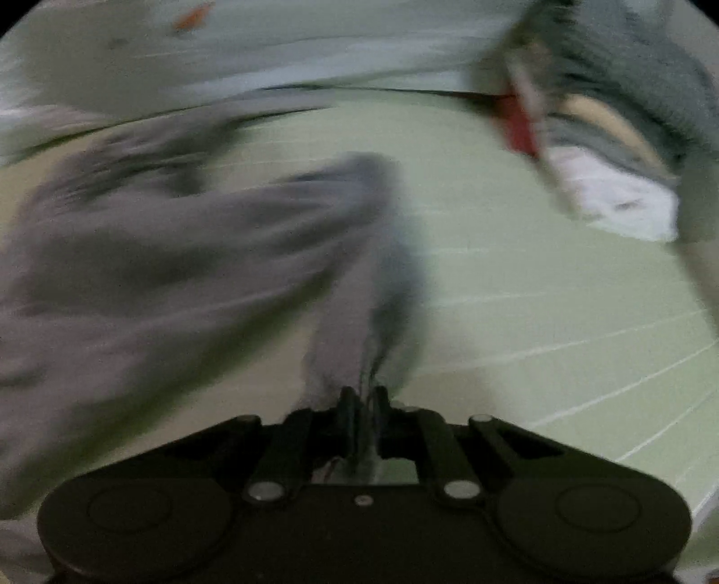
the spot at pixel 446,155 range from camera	34.0 centimetres
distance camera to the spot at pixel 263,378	16.1 centimetres
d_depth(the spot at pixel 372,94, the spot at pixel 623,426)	26.7 centimetres
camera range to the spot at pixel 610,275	26.0 centimetres
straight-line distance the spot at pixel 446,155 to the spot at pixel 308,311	27.1 centimetres
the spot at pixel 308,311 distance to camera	17.6 centimetres
